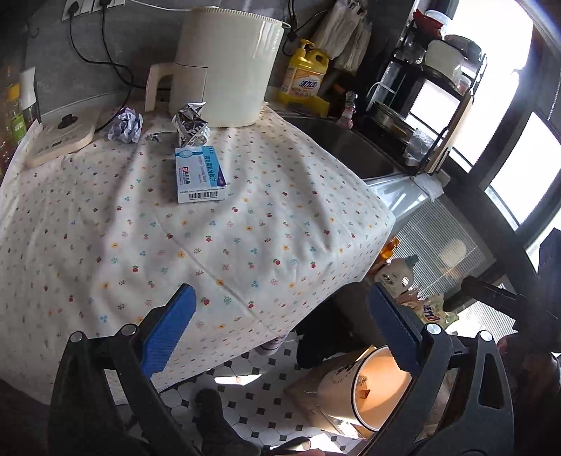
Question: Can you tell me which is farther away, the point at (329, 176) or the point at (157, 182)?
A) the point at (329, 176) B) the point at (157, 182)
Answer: A)

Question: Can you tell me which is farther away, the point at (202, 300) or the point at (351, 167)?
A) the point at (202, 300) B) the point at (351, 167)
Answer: B)

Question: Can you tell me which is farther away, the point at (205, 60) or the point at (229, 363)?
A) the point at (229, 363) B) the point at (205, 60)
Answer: A)

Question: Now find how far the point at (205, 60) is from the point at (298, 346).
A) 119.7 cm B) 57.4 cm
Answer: A)

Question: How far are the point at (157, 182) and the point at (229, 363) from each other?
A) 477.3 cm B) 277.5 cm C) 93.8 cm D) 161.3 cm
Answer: C)

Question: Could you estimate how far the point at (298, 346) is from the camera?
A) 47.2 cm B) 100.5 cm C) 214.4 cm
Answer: B)

